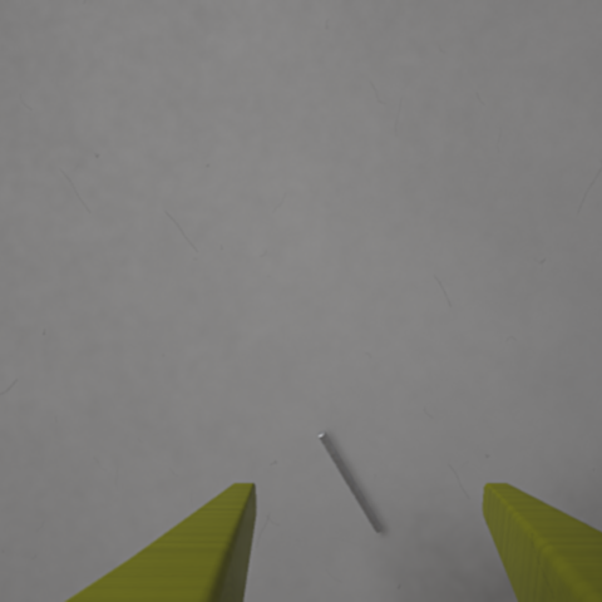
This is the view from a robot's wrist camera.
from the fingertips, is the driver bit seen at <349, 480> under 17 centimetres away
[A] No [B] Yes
B

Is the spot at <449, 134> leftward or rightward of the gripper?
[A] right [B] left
A

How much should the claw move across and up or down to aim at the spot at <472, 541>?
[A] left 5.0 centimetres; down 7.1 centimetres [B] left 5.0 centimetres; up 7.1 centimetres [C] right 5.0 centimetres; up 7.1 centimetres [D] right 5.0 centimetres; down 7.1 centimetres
D

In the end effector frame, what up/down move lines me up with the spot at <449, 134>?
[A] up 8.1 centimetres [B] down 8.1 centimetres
A

